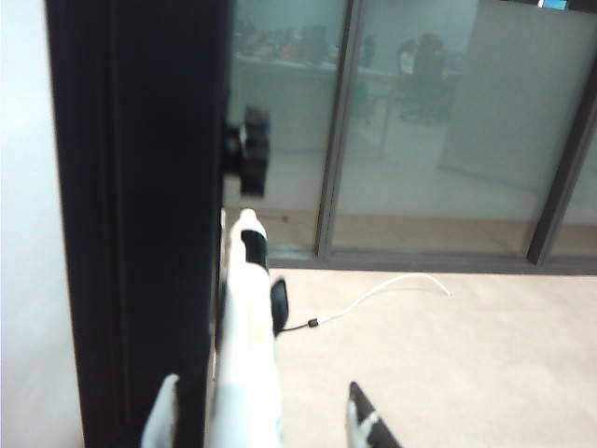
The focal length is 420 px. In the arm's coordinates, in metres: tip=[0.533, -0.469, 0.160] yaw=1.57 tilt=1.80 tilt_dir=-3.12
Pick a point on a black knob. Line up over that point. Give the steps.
Black knob: at (248, 161)
Spot straight below the gripper: (264, 387)
Error right in the image ≈ -0.009 m
Error up in the image ≈ 0.011 m
Image right, in the arm's axes = (cos(yaw), sin(yaw)) = (cos(1.57), sin(1.57)) = (0.001, 1.000)
Image up, in the arm's axes = (-sin(yaw), cos(yaw)) = (-1.000, 0.001)
Move = error right × image right + error up × image up = -0.009 × (0.001, 1.000) + 0.011 × (-1.000, 0.001) = (-0.011, -0.009) m
New position = tip + move = (0.533, -0.469) + (-0.011, -0.009) = (0.522, -0.478) m
Length of the move = √((-0.011)² + (-0.009)²) = 0.014 m
Lined up already (within 0.02 m)? 0.014 < 0.02, so yes
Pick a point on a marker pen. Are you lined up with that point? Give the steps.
Marker pen: at (248, 355)
Spot straight below the gripper: (264, 387)
Error right in the image ≈ -0.005 m
Error up in the image ≈ 0.006 m
Image right, in the arm's axes = (cos(yaw), sin(yaw)) = (cos(1.57), sin(1.57)) = (0.001, 1.000)
Image up, in the arm's axes = (-sin(yaw), cos(yaw)) = (-1.000, 0.001)
Move = error right × image right + error up × image up = -0.005 × (0.001, 1.000) + 0.006 × (-1.000, 0.001) = (-0.006, -0.005) m
New position = tip + move = (0.533, -0.469) + (-0.006, -0.005) = (0.527, -0.474) m
Length of the move = √((-0.006)² + (-0.005)²) = 0.008 m
Lined up (within 0.02 m)? 0.008 < 0.02, so yes
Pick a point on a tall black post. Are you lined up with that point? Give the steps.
Tall black post: at (141, 214)
Spot straight below the gripper: (264, 387)
Error right in the image ≈ -0.029 m
Error up in the image ≈ 0.002 m
Image right, in the arm's axes = (cos(yaw), sin(yaw)) = (cos(1.57), sin(1.57)) = (0.001, 1.000)
Image up, in the arm's axes = (-sin(yaw), cos(yaw)) = (-1.000, 0.001)
Move = error right × image right + error up × image up = -0.029 × (0.001, 1.000) + 0.002 × (-1.000, 0.001) = (-0.002, -0.029) m
New position = tip + move = (0.533, -0.469) + (-0.002, -0.029) = (0.531, -0.498) m
Length of the move = √((-0.002)² + (-0.029)²) = 0.029 m
Lined up (within 0.02 m)? 0.029 ≥ 0.02, so no
